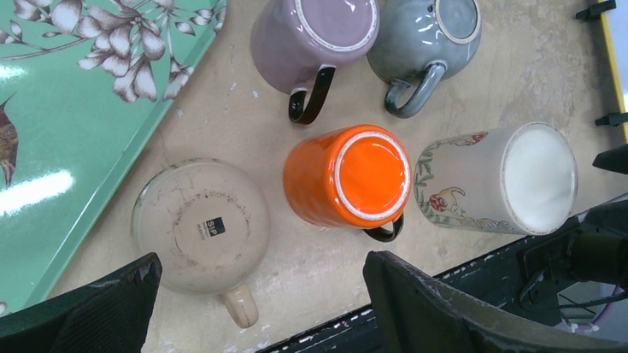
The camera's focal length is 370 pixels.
Is the fingertip distance to the handle near (x=403, y=112) shorter than 120 millimeters? True or false?
false

How much reach is still needed along the approach axis to get level with the orange mug?
117 millimeters

So if I just push forward from here, do I pass within 50 millimeters of the orange mug? True or false?
false

